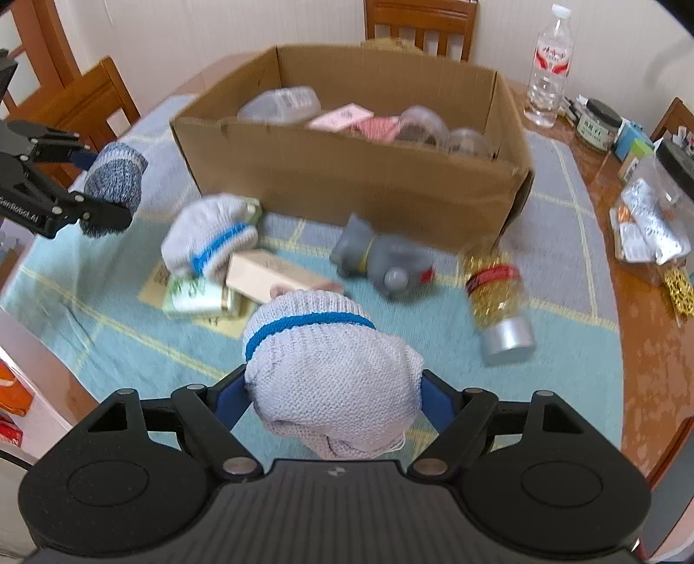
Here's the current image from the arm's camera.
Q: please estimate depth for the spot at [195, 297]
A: 0.228 m from the camera.
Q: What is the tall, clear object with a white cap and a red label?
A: A plastic bottle
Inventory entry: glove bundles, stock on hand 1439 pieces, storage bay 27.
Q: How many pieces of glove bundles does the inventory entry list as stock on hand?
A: The entry lists 1439 pieces on hand.
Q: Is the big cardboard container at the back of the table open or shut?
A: Open at the top
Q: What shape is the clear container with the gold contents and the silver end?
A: It is roughly cylindrical, like a small bottle or jar.
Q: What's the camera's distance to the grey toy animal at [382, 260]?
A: Depth: 0.212 m.
